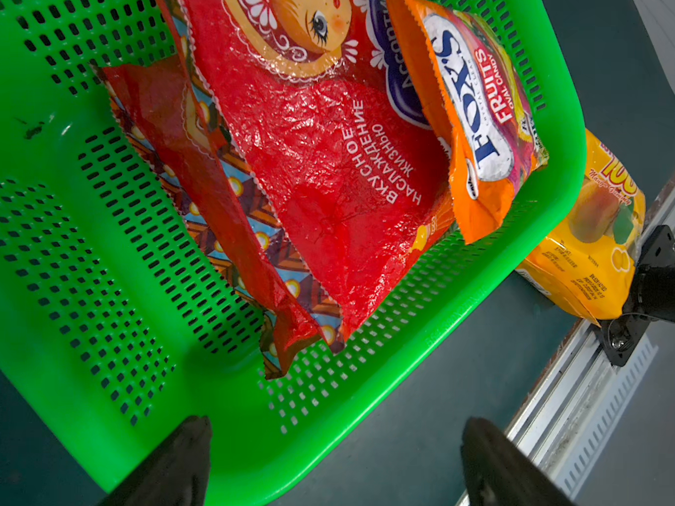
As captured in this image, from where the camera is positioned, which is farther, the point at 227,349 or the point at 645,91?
the point at 645,91

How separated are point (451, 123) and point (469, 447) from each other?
13.8cm

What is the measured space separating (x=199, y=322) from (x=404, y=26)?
21.9cm

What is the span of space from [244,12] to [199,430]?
0.16m

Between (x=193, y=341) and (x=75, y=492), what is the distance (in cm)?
10.9

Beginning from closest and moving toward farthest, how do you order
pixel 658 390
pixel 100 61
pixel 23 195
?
pixel 23 195, pixel 100 61, pixel 658 390

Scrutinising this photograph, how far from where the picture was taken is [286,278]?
6.30 inches

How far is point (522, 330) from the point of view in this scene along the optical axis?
0.36 m

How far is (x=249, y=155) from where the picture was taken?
5.99 inches

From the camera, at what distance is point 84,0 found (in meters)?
0.17

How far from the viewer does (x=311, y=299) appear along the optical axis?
0.16 m

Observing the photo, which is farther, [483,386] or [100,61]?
[483,386]

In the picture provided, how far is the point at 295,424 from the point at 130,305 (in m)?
0.13

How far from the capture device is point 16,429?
20.2 centimetres

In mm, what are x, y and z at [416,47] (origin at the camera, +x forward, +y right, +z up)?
(176, 42, 103)

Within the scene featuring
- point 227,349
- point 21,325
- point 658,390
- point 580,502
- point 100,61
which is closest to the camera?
point 21,325

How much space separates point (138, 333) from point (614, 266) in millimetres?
394

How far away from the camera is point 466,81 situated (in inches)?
7.62

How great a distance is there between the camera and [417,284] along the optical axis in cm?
23.6

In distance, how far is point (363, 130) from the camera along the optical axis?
0.642ft

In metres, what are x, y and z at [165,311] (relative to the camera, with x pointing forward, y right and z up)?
(0.231, -0.120, -0.038)

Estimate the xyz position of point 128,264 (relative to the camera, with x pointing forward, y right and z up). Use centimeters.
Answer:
(22.3, -14.0, -0.7)

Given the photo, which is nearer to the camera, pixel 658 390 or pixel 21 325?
pixel 21 325
